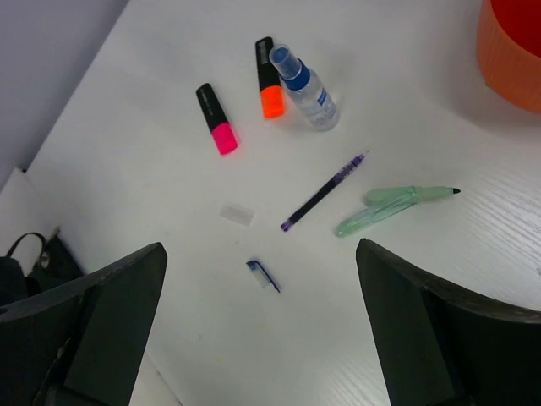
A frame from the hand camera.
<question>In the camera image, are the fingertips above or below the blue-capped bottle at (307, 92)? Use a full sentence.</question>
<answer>The fingertips appear below the blue-capped bottle at (307, 92) in the camera image.</answer>
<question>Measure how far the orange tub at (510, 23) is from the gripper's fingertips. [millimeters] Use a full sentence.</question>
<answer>From the end effector fingertips to the orange tub at (510, 23) it is 320 millimeters.</answer>
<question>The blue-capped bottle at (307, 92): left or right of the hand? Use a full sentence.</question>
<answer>Relative to the end effector, the blue-capped bottle at (307, 92) falls on the right.</answer>
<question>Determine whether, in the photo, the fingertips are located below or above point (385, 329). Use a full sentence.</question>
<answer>The fingertips appear above point (385, 329) in the photo.</answer>
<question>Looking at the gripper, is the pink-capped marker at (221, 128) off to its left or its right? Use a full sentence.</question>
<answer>Relative to the gripper, the pink-capped marker at (221, 128) is on the left.</answer>
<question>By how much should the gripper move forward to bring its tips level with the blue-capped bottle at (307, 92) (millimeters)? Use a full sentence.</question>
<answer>Moving straight along its axis, the tool tip reaches the level of the blue-capped bottle at (307, 92) after 180 millimeters.</answer>
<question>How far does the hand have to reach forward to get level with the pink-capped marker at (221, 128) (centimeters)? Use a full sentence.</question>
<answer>Along the tool axis, the pink-capped marker at (221, 128) sits beyond the tool tip by 24.9 centimeters.</answer>
